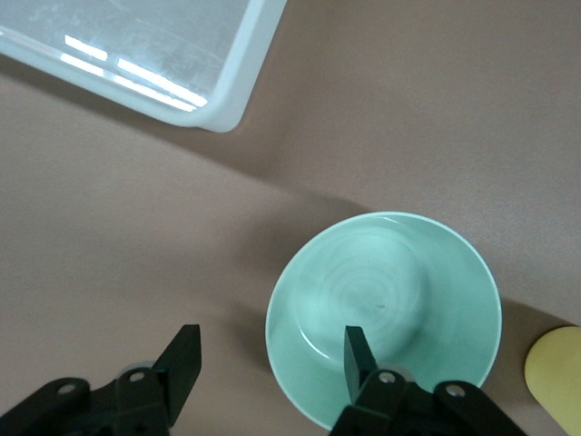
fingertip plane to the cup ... 2.3 inches
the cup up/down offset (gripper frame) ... 1.0 inches up
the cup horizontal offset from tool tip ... 2.9 inches to the right
